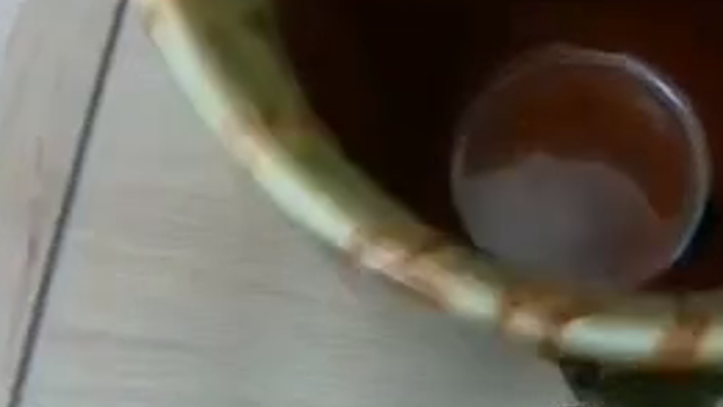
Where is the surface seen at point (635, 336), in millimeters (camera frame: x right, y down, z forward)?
(20, 10, 62)

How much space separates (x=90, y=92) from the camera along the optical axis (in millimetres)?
267

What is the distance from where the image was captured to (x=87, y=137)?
0.264 meters

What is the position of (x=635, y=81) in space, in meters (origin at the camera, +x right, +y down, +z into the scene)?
(0.046, -0.021, 0.148)

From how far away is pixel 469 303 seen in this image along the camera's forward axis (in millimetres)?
65

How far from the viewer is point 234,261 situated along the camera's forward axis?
0.620 feet

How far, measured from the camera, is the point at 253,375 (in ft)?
0.582

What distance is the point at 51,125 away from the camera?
10.30 inches

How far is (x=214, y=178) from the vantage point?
0.652ft

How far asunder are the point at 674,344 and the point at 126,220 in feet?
0.499

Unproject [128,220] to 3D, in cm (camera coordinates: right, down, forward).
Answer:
(-4.5, 0.4, 19.7)

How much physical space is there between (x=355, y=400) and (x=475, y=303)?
113mm

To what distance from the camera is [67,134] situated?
0.261 meters

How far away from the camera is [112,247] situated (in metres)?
0.196

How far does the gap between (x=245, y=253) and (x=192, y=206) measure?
16 millimetres
